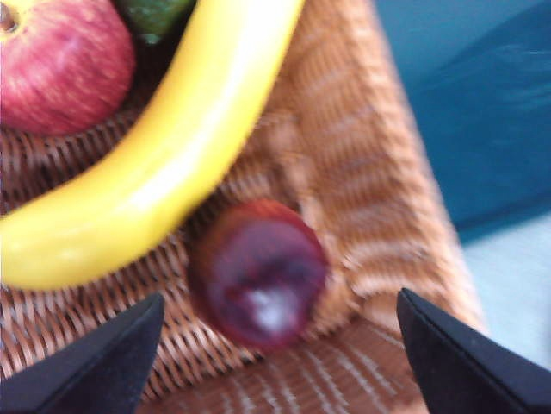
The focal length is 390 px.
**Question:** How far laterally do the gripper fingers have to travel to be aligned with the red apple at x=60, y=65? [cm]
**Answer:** From here, 8.0 cm left.

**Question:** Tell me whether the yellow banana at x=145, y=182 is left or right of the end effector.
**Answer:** Left, I think.

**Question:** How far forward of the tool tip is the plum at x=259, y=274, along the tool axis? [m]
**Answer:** About 0.023 m along the axis.

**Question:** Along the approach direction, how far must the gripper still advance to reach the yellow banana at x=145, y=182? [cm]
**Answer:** 4.7 cm forward.

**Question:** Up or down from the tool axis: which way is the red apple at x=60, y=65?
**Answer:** The gripper should go up.

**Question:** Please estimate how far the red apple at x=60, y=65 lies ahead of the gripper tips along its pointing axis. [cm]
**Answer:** 4.4 cm or so.

